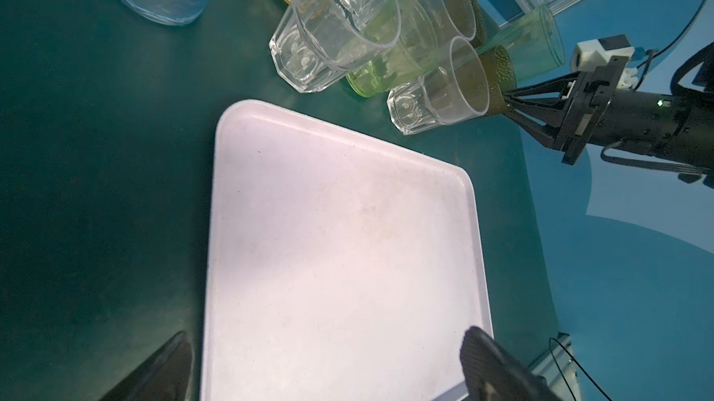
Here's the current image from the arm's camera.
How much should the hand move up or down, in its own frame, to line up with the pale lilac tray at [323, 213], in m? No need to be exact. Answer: down 0.04m
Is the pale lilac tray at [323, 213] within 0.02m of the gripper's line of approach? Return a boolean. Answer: false
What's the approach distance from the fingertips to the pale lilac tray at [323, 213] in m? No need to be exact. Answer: 0.14m
